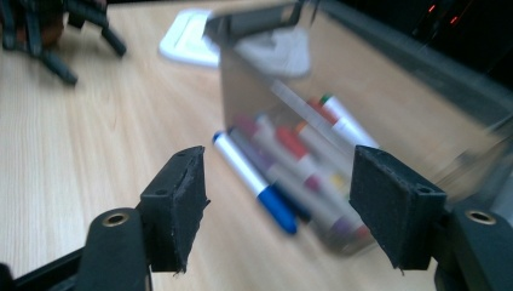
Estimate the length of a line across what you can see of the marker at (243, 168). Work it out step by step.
Physical size: about 13.4 cm
Endpoints: (215, 133), (295, 231)
Apparent size = sqrt((295 - 215)^2 + (231 - 133)^2) = 127 px
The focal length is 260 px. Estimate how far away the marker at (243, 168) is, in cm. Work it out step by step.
Depth = focal length * physical size / apparent size = 260 * 13.4 / 127 = 27.4 cm
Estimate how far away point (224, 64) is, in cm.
23.3
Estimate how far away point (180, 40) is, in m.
0.43
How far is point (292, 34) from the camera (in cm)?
30.1
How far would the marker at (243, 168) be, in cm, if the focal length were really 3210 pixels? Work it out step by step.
Depth = focal length * physical size / apparent size = 3210 * 13.4 / 127 = 338.7 cm
